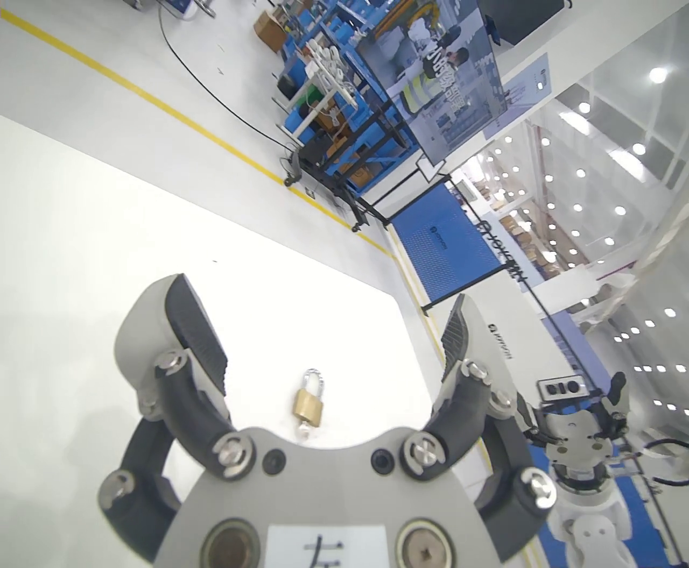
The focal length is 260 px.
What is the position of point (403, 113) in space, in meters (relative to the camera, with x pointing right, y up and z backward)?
(0.581, 1.436, -2.108)

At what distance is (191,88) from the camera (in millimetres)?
1935

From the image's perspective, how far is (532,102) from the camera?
278.5 centimetres

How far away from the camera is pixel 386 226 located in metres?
3.997

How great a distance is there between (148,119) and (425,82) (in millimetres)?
1973

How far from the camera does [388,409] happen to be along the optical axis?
1.619ft

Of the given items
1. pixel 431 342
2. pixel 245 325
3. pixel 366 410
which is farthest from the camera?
pixel 431 342

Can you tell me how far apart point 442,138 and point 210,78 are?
226.6 centimetres

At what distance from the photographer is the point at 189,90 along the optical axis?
6.236 feet

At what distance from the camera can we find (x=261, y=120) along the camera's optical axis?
105.90 inches

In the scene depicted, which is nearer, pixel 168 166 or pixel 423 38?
pixel 168 166

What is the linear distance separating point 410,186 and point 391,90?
5.455ft

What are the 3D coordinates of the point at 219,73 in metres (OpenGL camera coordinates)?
(-1.170, 2.145, -2.498)

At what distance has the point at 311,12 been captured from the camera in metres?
5.126

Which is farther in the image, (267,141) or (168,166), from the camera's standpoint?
(267,141)

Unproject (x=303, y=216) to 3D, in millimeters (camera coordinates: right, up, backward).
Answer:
(-270, 599, -2265)

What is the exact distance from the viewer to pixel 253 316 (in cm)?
35.4

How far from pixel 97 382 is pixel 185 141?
6.108ft

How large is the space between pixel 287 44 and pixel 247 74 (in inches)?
131.29

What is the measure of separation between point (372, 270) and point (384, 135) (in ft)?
4.735

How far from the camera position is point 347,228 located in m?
2.886

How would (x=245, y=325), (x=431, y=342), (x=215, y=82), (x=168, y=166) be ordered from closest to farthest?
(x=245, y=325) < (x=168, y=166) < (x=215, y=82) < (x=431, y=342)
